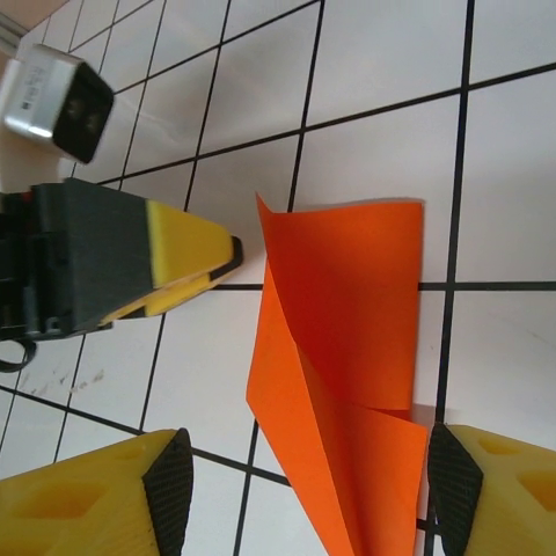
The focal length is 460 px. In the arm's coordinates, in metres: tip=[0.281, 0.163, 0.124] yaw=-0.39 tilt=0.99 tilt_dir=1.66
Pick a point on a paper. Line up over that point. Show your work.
Paper: pixel (348, 326)
Going straight down, the gripper lands at: (478, 453)
Offset right in the picture ≈ -0.052 m
Offset up in the picture ≈ 0.061 m
Picture right, in the arm's axes = (cos(yaw), sin(yaw)) = (cos(-0.39), sin(-0.39)) = (0.925, -0.380)
Picture up, in the arm's axes = (-sin(yaw), cos(yaw)) = (0.380, 0.925)
Move = offset right × picture right + offset up × picture up = -0.052 × (0.925, -0.380) + 0.061 × (0.380, 0.925) = (-0.025, 0.076) m
Goal = tip + move = (0.281, 0.163) + (-0.025, 0.076) = (0.256, 0.239) m
Distance to move = √((-0.025)² + 0.076²) = 0.080 m
Lined up already (within 0.02 m)? 0.080 ≥ 0.02, so no
